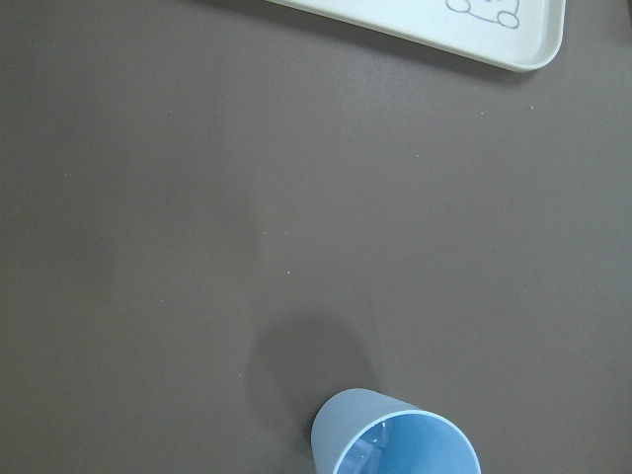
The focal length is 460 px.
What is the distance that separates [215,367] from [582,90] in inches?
13.15

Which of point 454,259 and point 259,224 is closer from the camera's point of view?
point 259,224

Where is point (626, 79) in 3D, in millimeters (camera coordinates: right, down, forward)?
(245, -127, 361)

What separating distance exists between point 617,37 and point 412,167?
0.211 metres

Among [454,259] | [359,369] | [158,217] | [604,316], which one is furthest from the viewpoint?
[604,316]

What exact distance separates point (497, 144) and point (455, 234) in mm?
74

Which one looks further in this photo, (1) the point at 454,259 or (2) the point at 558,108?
(2) the point at 558,108

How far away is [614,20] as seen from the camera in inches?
14.24

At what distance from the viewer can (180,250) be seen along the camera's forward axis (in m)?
0.275

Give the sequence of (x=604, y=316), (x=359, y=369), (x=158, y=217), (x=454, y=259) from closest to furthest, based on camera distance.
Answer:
(x=158, y=217) < (x=359, y=369) < (x=454, y=259) < (x=604, y=316)

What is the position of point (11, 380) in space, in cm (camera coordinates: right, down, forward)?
(-16.8, 7.7, 25.1)

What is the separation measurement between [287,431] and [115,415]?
10.1 cm

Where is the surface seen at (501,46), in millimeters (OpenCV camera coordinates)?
(134, -140, 332)

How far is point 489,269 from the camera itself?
32.3cm

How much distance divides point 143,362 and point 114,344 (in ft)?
0.065

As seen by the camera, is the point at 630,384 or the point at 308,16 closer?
the point at 308,16

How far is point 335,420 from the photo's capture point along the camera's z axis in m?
0.250

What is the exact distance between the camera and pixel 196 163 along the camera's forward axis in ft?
0.920

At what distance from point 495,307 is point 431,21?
0.205 meters

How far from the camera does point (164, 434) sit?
267mm

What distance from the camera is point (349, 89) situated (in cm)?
30.6

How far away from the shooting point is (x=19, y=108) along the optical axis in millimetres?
260

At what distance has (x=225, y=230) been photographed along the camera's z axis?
282mm
